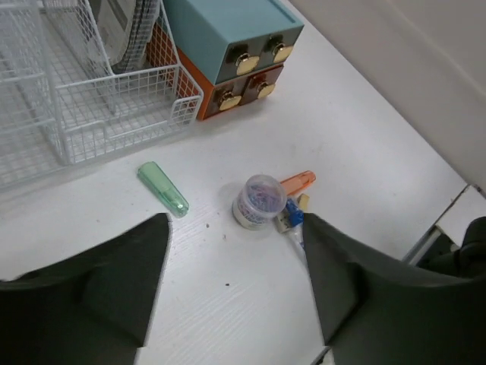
Input: In a left-to-right mirrored copy of this picture, which half holds the green highlighter at pixel column 150, row 174: left or right?
Output: Right.
Input: Suppose the orange highlighter at pixel column 302, row 180 leans over sideways onto the green highlighter at pixel column 150, row 174. Which side of the orange highlighter at pixel column 302, row 180 should be propped, right or left, camera's view?
Output: Left.
Input: As a diptych made by cutting this image in two, which panel omits the part of the organizer at pixel column 70, row 112, right or left?
Output: Right.
